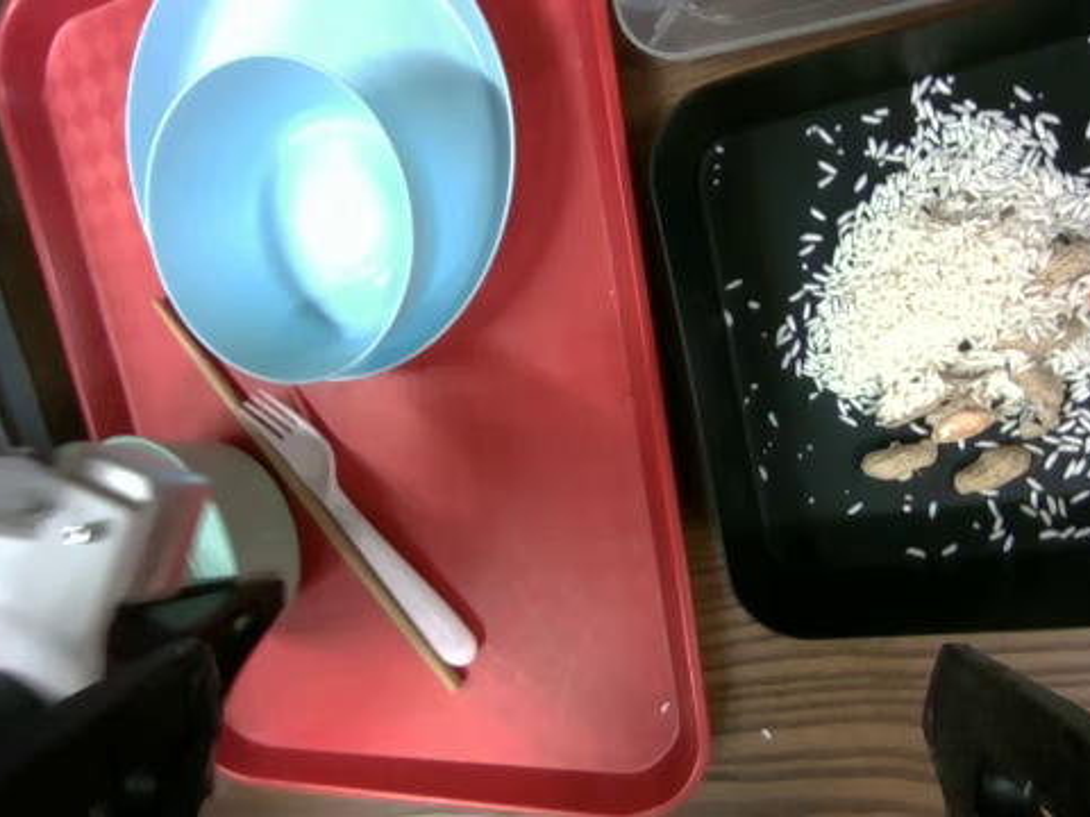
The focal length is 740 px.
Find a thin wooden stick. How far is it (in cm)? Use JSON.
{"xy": [434, 661], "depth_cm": 34.7}
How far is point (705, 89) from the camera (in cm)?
22.7
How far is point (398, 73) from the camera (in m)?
0.29
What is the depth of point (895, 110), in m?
0.24
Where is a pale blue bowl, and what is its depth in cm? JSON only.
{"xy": [278, 207], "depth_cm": 32.4}
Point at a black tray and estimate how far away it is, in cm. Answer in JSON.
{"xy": [829, 582], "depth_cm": 28.2}
